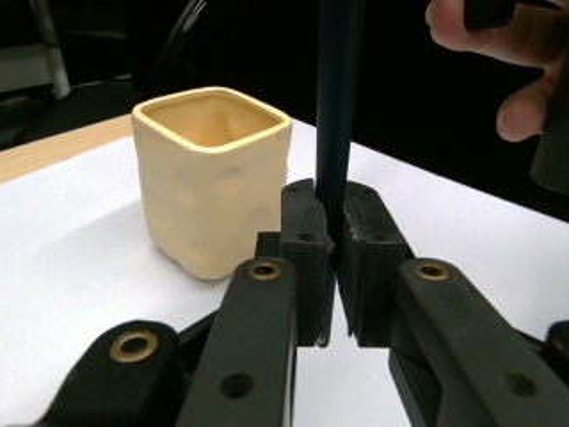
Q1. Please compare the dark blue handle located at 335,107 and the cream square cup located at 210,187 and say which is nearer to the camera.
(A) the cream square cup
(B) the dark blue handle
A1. B

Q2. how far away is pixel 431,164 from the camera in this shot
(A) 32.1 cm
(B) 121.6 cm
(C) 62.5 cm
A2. C

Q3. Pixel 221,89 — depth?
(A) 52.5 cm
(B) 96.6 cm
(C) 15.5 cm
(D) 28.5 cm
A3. D

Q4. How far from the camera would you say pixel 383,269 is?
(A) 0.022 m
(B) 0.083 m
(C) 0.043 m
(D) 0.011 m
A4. B

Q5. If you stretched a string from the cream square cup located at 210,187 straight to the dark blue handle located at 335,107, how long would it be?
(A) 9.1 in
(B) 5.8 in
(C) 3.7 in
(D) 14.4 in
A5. B

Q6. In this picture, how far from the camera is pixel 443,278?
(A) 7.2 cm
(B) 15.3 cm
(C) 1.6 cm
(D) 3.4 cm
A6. A

